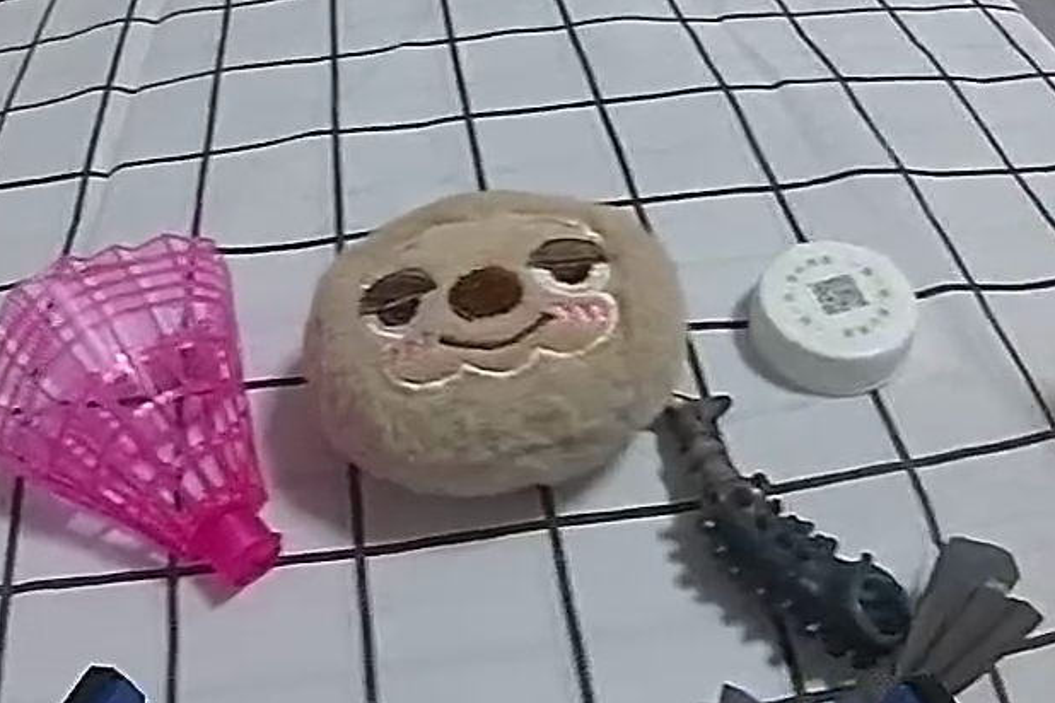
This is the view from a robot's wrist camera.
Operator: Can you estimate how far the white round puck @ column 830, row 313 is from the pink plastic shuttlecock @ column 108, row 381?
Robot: 15.4 cm
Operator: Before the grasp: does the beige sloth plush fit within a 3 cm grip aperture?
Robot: no
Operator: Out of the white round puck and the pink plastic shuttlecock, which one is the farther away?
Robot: the white round puck
